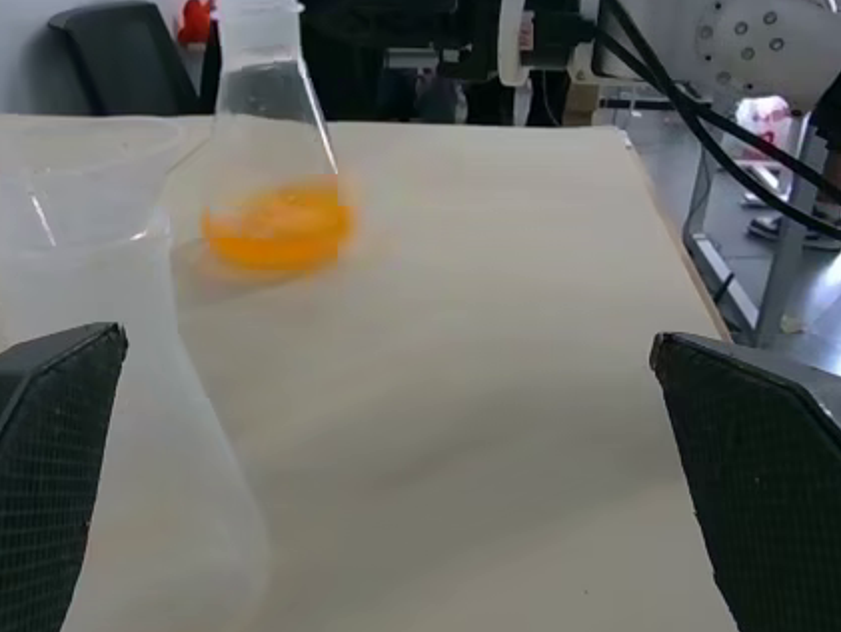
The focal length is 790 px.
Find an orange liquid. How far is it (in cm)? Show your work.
Position in the image: (294, 227)
Endpoints: (216, 253), (352, 210)
Size in pixels = √((352 − 216)² + (253 − 210)²) = 143 px
Actual size ≈ 8.1 cm
Distance = focal length × actual size / size in pixels = 790 × 8.1 / 143 = 44.7 cm
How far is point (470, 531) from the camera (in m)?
0.272
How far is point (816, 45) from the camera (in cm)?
32.3
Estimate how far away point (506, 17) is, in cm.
35.6
